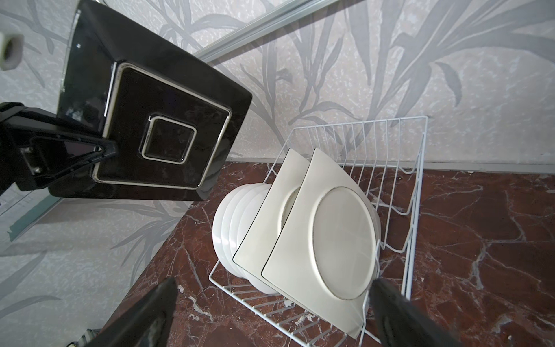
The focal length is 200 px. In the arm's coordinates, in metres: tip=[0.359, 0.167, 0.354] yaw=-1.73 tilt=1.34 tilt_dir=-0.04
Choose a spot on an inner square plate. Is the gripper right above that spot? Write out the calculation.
Inner square plate: pixel (149, 100)
Where the gripper would land: below the picture
Offset right in the picture ≈ -0.120 m
Offset up in the picture ≈ 0.188 m
Picture right, in the arm's axes = (cos(yaw), sin(yaw)) = (cos(-1.73), sin(-1.73)) = (-0.159, -0.987)
Picture up, in the arm's axes = (-sin(yaw), cos(yaw)) = (0.987, -0.159)
Move = offset right × picture right + offset up × picture up = -0.120 × (-0.159, -0.987) + 0.188 × (0.987, -0.159) = (0.205, 0.089) m
Goal = tip + move = (0.359, 0.167) + (0.205, 0.089) = (0.564, 0.256) m
Length of the move = √(0.205² + 0.089²) = 0.223 m
Lined up (within 0.02 m)? 0.223 ≥ 0.02, so no
